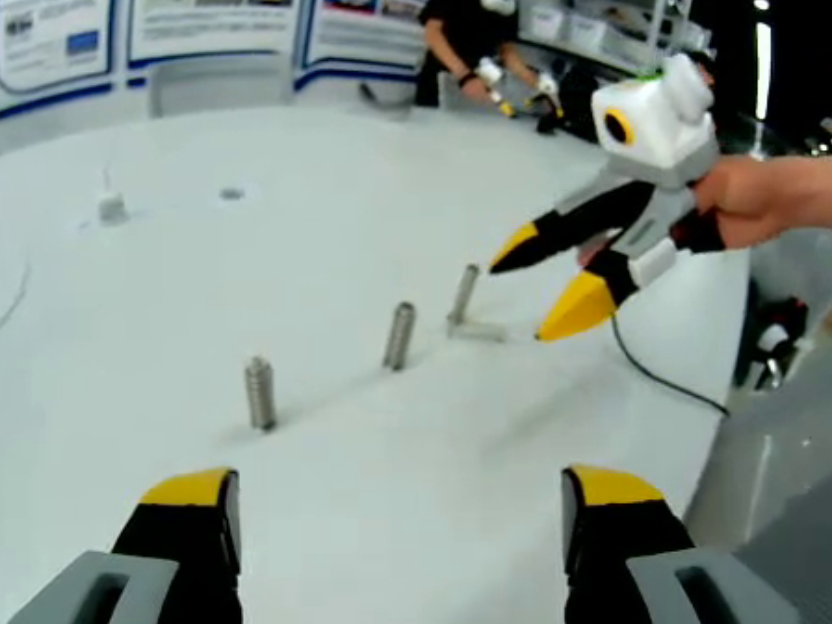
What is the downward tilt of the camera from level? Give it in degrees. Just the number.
38
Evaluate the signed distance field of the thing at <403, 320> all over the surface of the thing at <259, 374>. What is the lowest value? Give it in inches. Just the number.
3.7
